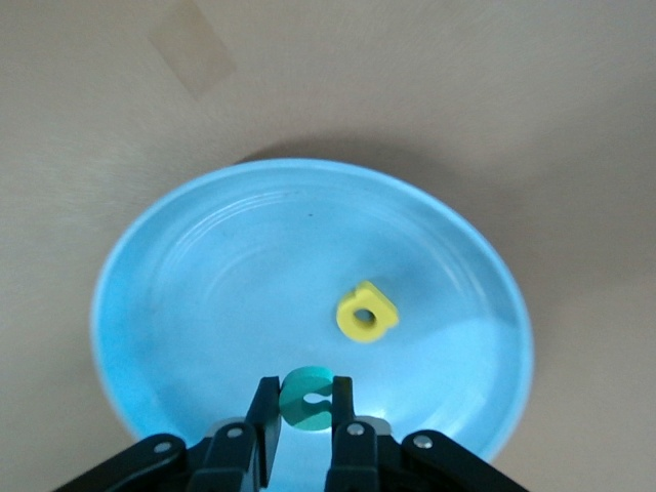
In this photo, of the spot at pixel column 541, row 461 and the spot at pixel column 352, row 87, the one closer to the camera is the spot at pixel column 352, row 87.
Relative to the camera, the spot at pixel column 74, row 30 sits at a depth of sixteen centimetres.
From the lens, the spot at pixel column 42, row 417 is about twenty-four centimetres away.
